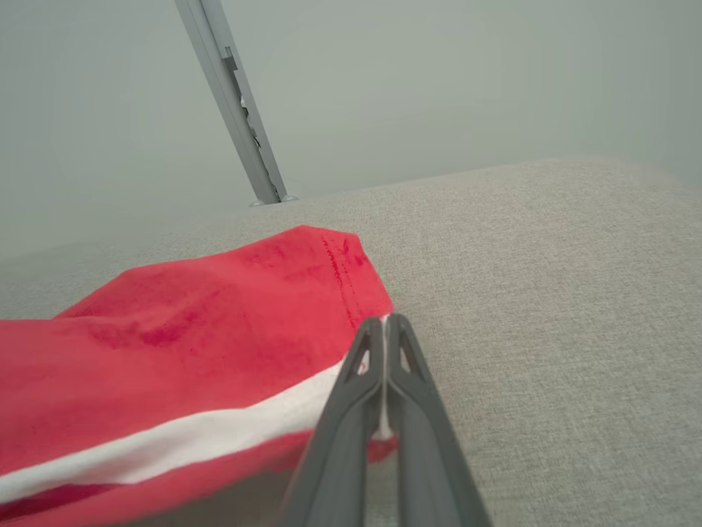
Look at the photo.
<question>I want to know how far the point at [38, 416] is from the camera.</question>
<answer>0.155 metres</answer>
<question>Where along the depth axis is the point at [505, 174], counting from the camera?</question>
<answer>0.358 metres</answer>
<question>How far is it from the point at [269, 170] over to the point at [38, 416]?</question>
<answer>0.630 metres</answer>
